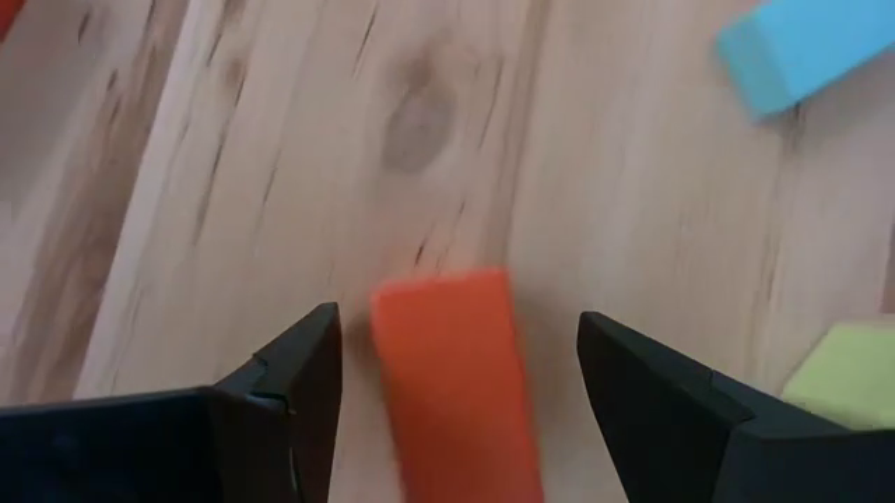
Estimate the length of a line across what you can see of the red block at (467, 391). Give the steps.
Real size ≈ 3.0 cm
Edges: (386, 405), (525, 382)
Apparent size = sqrt((525 - 386)^2 + (405 - 382)^2) = 141 px
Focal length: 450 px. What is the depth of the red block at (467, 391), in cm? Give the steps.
Distance from the camera = focal length * real size / apparent size = 450 * 3.0 / 141 = 9.6 cm
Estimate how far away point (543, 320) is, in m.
0.122
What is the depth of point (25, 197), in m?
0.108
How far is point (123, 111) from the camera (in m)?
0.112
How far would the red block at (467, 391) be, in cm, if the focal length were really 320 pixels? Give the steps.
Distance from the camera = focal length * real size / apparent size = 320 * 3.0 / 141 = 6.8 cm
